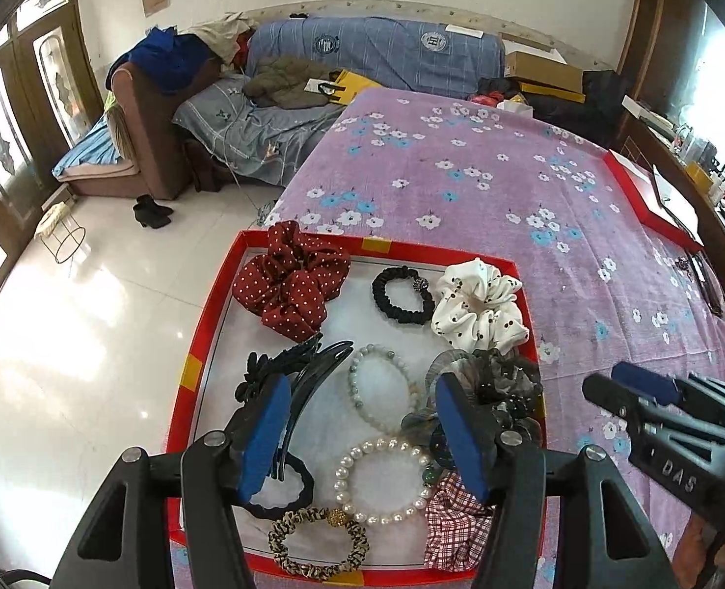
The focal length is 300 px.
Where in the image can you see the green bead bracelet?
[379,383]

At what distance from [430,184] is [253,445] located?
0.367 metres

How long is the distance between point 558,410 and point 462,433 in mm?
206

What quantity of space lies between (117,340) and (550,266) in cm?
155.2

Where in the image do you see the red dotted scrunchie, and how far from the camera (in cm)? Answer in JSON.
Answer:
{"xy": [290, 287], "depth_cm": 23.2}

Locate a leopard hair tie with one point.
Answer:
(317,542)

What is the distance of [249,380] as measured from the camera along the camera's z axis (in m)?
0.174

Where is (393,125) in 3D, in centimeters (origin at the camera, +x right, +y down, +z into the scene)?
(5.3, -29.1, 46.1)

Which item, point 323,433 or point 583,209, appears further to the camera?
point 583,209

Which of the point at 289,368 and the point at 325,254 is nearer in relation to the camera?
the point at 289,368

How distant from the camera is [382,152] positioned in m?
0.406

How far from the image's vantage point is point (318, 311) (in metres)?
0.222

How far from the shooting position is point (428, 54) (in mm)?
1137

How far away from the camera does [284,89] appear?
1.282 meters

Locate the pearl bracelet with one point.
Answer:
(384, 483)

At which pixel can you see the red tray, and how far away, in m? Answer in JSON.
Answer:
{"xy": [204, 311], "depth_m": 0.212}

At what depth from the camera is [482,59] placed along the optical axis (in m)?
1.077

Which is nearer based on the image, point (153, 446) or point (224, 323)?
point (224, 323)

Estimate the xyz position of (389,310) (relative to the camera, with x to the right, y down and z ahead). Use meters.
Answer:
(0.022, 0.013, 0.247)

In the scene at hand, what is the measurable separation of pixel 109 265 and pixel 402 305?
5.926 feet

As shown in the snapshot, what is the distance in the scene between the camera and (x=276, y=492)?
0.547ft

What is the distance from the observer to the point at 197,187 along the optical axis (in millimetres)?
1536

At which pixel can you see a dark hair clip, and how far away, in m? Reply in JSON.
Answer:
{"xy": [312, 380], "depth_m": 0.201}
